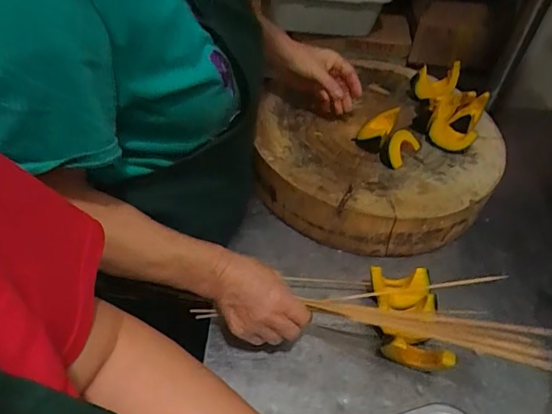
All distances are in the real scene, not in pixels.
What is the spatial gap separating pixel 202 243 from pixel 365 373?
0.838 feet

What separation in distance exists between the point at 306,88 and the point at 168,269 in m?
0.409

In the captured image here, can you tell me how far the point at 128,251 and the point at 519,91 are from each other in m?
1.316

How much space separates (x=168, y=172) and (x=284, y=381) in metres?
0.281

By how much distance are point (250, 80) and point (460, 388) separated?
521 mm

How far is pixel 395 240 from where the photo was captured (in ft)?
2.100

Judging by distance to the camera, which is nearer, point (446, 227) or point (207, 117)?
point (207, 117)

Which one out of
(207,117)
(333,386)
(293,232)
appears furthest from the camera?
(293,232)

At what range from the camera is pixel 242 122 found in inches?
20.43

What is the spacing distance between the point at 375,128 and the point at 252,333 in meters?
0.379

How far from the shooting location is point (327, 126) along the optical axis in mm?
748

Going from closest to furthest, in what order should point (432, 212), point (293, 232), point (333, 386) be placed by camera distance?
1. point (333, 386)
2. point (432, 212)
3. point (293, 232)

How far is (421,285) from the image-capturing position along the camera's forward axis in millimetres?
599

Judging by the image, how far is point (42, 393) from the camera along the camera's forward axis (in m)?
0.195

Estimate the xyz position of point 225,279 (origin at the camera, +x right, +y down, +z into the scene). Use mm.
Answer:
(-55, 80, 498)

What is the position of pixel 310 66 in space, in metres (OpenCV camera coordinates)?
(0.051, -0.209, 0.678)

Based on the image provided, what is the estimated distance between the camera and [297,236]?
693 mm

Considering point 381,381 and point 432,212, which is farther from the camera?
point 432,212

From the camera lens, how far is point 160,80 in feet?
1.421

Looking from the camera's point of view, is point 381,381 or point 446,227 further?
point 446,227

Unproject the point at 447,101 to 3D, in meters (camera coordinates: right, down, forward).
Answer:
(0.275, -0.168, 0.731)

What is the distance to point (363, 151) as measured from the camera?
0.705 meters

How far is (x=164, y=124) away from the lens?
18.77 inches
